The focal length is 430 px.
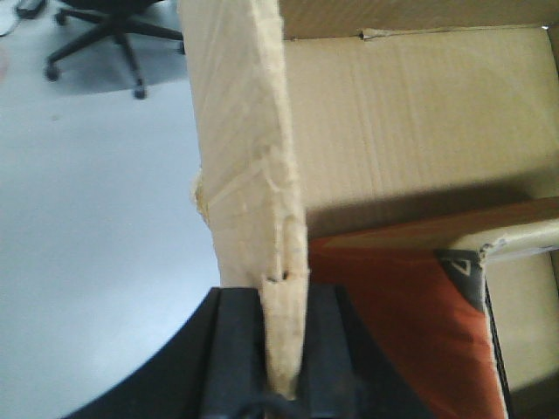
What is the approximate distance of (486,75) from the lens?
0.34 meters

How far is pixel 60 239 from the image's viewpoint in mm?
1292

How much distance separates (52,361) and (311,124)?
1246 mm

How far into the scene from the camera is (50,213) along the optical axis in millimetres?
1291

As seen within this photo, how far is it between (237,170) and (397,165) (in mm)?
204

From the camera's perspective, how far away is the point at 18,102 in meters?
1.39

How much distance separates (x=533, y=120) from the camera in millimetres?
342

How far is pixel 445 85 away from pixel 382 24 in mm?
70

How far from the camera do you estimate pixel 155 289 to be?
133.2 centimetres

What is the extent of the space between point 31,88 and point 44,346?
78.8 centimetres

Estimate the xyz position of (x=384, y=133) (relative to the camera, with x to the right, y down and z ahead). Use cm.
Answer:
(8.3, -4.0, 31.1)

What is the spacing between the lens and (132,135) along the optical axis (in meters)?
1.33

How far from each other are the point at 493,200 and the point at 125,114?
3.937ft

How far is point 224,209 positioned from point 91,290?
4.101ft

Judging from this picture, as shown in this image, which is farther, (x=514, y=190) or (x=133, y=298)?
(x=133, y=298)

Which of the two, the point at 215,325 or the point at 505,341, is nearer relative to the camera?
the point at 215,325

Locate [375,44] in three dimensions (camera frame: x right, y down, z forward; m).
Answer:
(0.078, -0.107, 0.318)

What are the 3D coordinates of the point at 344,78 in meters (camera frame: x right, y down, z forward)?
(0.054, -0.080, 0.309)

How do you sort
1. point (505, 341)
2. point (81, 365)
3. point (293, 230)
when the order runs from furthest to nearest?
point (81, 365) → point (505, 341) → point (293, 230)

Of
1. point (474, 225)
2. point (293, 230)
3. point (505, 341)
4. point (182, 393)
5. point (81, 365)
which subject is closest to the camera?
point (182, 393)

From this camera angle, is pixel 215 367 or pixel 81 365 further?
pixel 81 365

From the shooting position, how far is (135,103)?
4.474ft

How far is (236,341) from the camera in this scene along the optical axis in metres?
0.09
